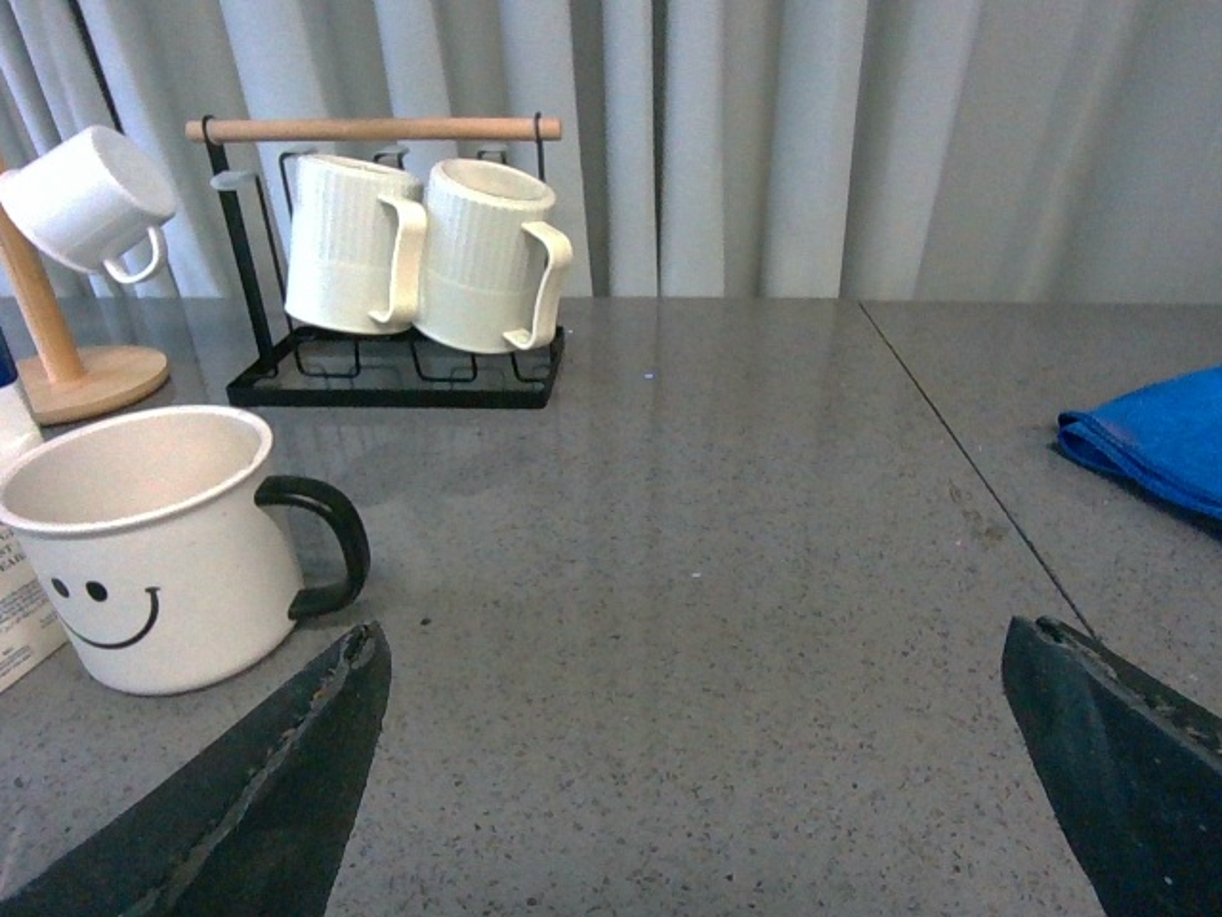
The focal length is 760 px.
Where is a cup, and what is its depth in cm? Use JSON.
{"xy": [144, 547], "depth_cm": 24.7}
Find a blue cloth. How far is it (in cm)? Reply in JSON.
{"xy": [1154, 442], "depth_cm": 40.7}
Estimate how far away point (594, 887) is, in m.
0.23
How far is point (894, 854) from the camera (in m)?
0.23
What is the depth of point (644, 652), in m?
0.31
